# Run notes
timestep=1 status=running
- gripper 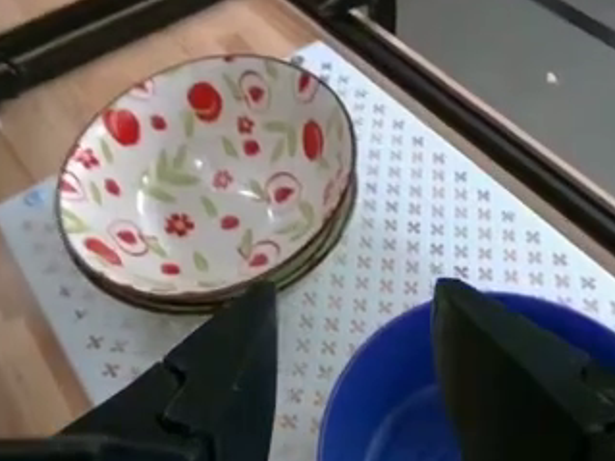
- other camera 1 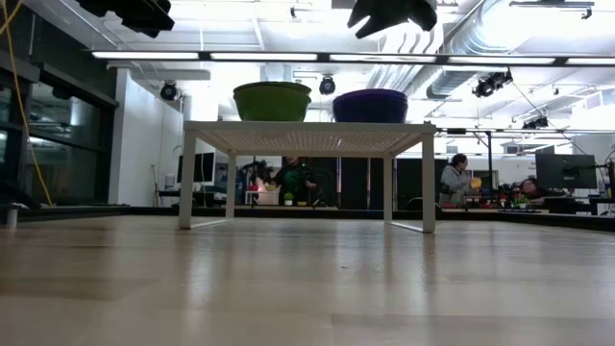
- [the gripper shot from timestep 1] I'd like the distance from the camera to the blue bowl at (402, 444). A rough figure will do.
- It's about 9 inches away.
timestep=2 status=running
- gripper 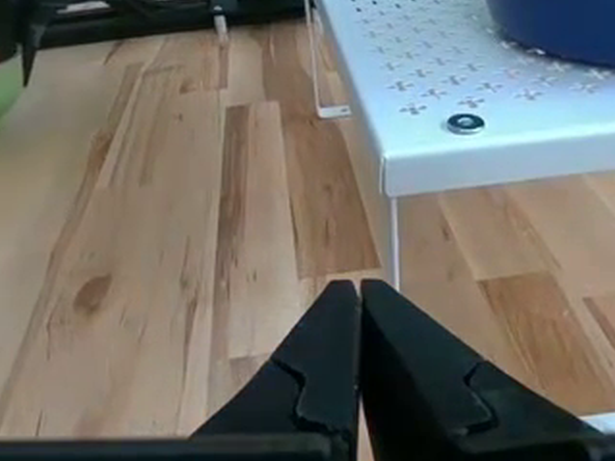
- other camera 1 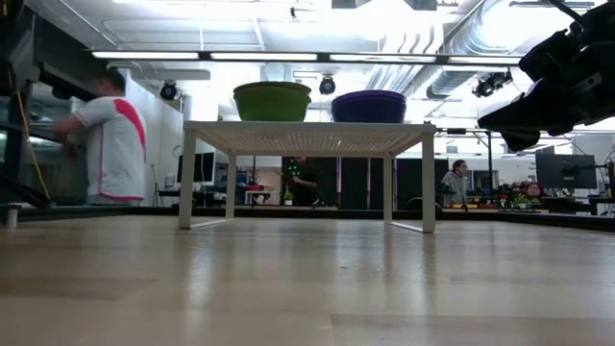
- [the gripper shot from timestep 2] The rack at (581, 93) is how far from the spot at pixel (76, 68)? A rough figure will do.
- About 23 inches.
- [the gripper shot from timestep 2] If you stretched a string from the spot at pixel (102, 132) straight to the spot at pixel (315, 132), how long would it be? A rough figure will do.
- roughly 7 inches
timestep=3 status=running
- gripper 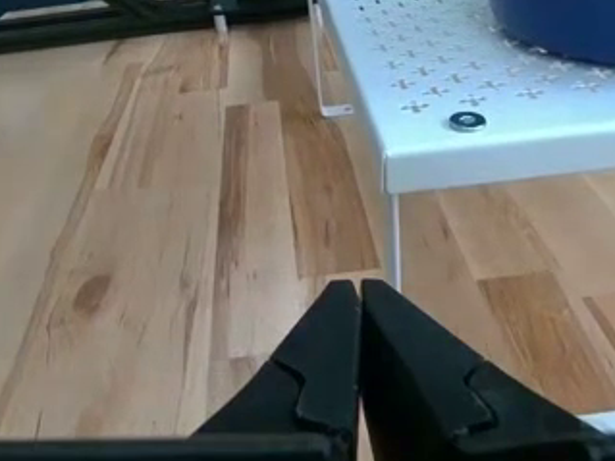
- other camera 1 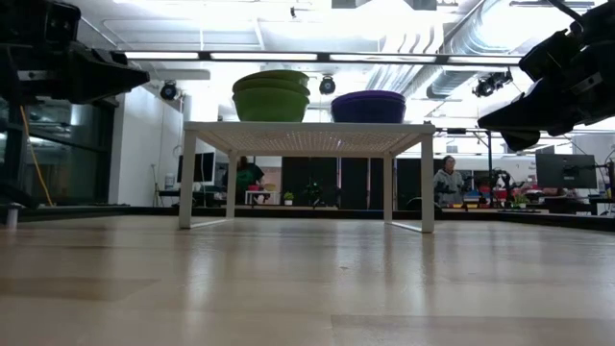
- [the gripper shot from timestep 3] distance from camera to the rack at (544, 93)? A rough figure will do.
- 7 inches.
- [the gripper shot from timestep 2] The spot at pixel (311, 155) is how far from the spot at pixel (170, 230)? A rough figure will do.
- Looks like 5 inches.
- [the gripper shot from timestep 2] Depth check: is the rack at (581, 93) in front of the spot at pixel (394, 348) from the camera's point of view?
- no
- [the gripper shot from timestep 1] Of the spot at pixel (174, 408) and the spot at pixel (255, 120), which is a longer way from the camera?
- It's the spot at pixel (255, 120).
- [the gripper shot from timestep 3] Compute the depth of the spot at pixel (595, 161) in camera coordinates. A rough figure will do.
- Somewhere near 6 inches.
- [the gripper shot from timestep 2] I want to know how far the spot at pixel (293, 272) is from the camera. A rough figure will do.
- About 13 inches from the camera.
